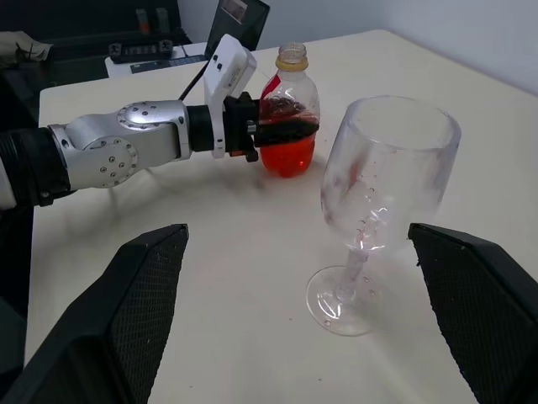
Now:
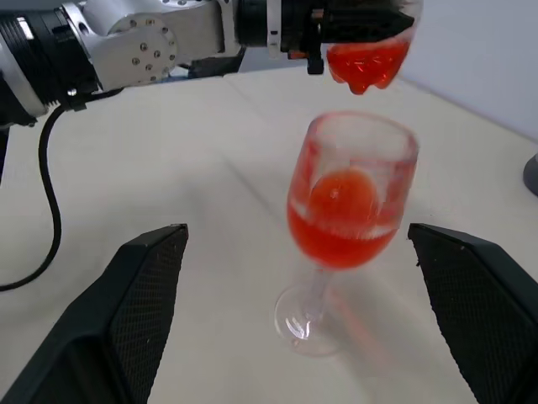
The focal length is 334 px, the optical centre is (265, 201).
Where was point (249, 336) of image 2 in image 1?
[283, 316]
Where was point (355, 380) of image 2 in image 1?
[387, 359]
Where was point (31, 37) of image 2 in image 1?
moved
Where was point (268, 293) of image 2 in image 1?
[300, 276]
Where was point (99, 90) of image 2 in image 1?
moved
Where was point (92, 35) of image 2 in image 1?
moved
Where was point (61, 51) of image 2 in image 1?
moved
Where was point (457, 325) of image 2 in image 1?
on the gripper
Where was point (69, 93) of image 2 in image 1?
moved
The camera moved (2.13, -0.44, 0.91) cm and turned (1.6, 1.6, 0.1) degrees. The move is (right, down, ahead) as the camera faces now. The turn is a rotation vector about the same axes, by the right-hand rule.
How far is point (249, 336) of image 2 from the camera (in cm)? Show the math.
In image 1: (283, 316)
Lens distortion: small
With the camera's turn undone = (283, 316) rotated by (-1.6, -1.6, -0.1) degrees = (274, 326)
Disparity in x = 274 - 249 = 25 px
Pixels from centre = 274 - 265 = 9 px
Depth = (focal length * move right - pixels from centre * move ahead) / disparity = (334 * 2.13 - 9 * 0.91) / 25 = (711.42 - 8.19) / 25 = 703.23 / 25 = 28.1 cm
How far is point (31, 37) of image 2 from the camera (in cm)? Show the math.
In image 1: it moved, so can't triangulate
Depth by eye: about 20.4 cm
